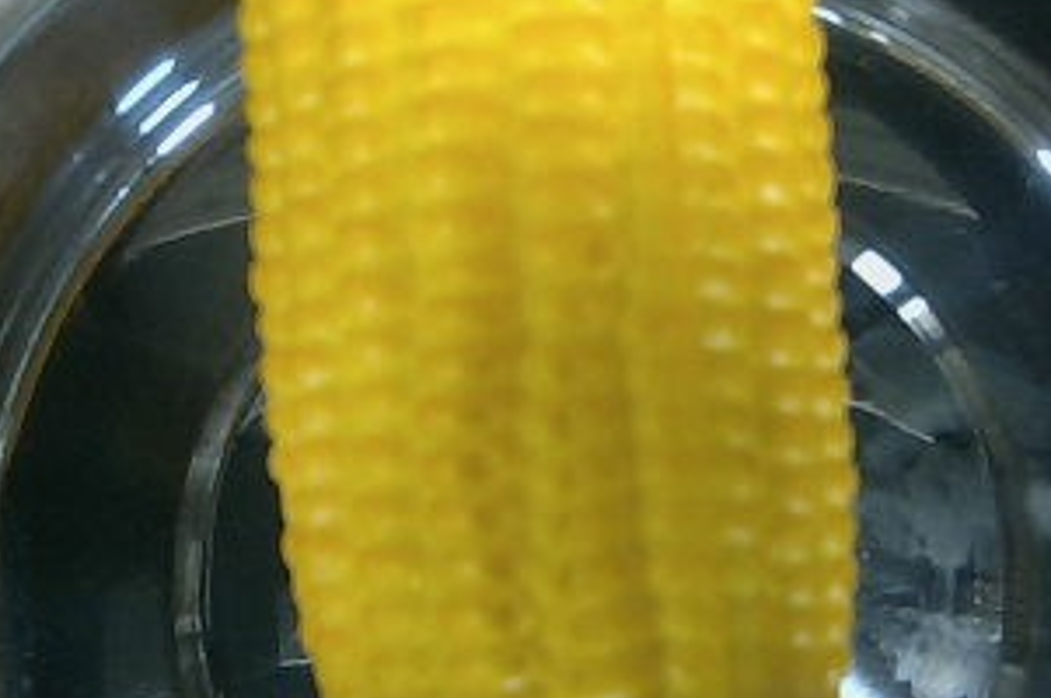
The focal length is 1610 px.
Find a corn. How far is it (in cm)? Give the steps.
Pixel: (549, 284)
Endpoints: (262, 375), (840, 334)
Span in the image = √((840 − 262)² + (375 − 334)²) = 579 px
Physical span ≈ 4.7 cm
Depth = focal length × physical span ÷ span in the image = 1610 × 4.7 ÷ 579 = 13.1 cm
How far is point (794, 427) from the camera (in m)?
0.13
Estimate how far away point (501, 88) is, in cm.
12.4
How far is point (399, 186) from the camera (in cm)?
12.5
